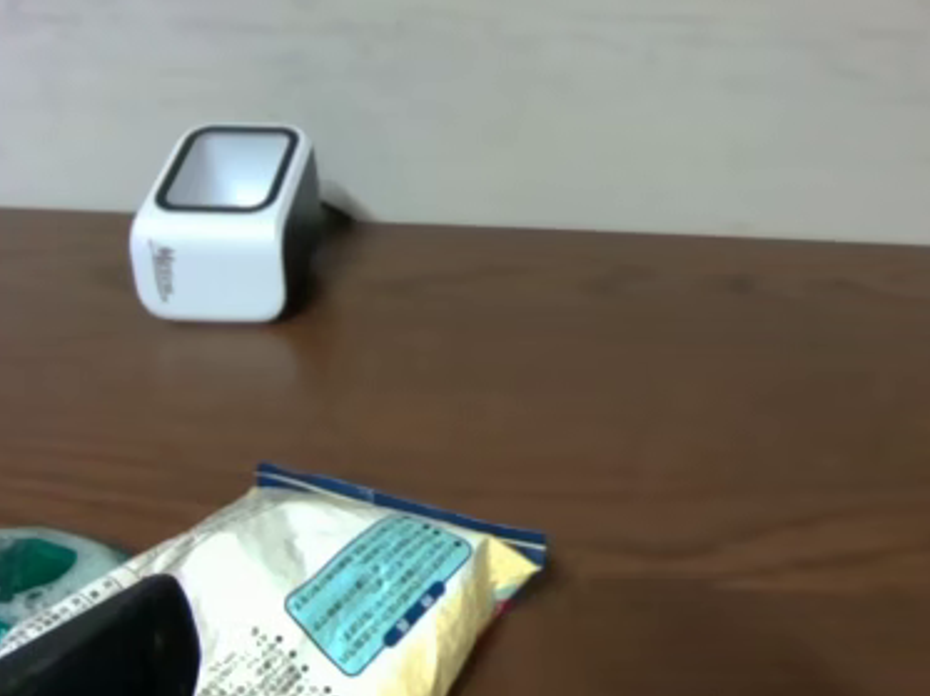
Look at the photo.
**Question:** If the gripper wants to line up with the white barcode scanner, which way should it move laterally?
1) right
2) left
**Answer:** 2

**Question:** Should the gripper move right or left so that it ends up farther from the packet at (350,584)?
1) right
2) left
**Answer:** 1

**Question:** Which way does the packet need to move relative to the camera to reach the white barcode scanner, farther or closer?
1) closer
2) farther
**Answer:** 2

